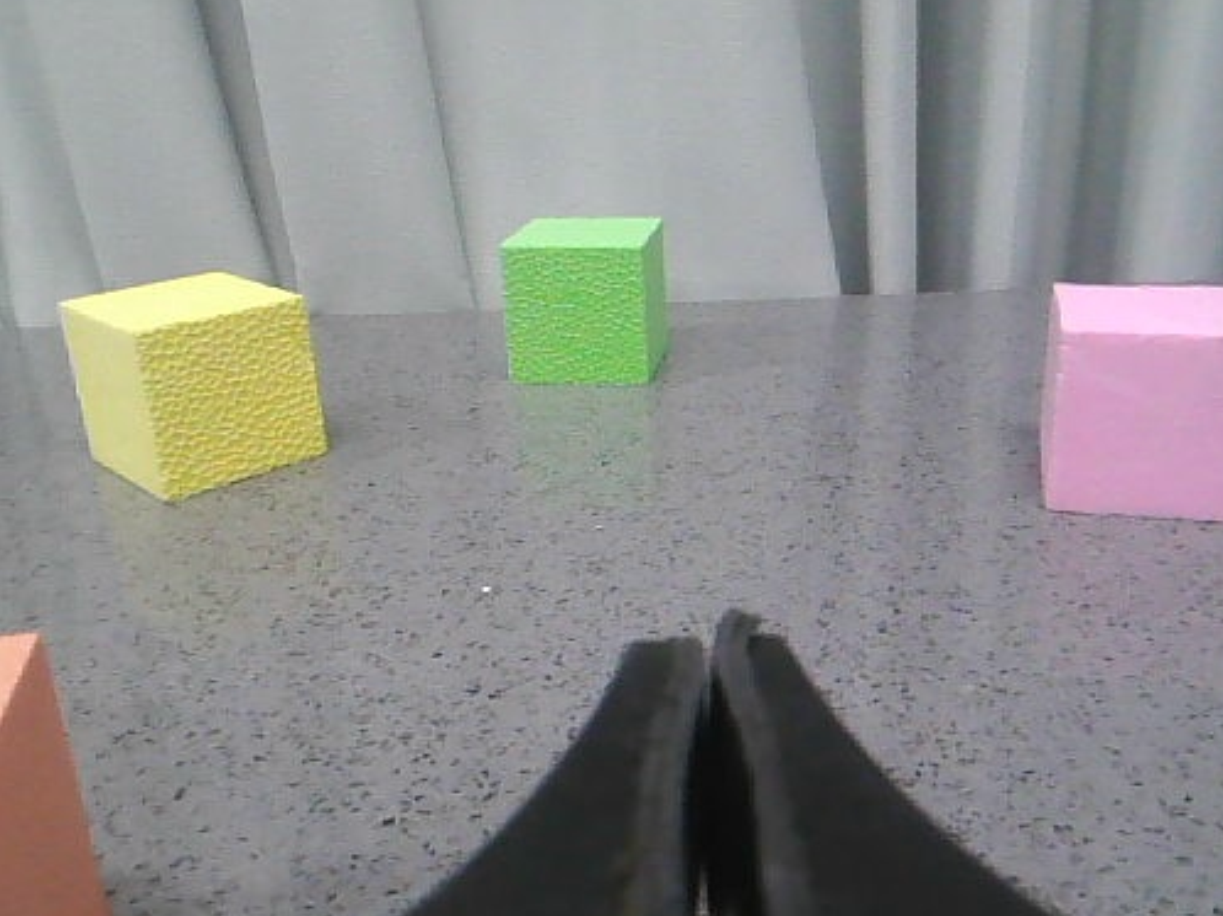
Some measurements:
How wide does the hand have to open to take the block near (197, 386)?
8.2 cm
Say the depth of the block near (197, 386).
40.3 cm
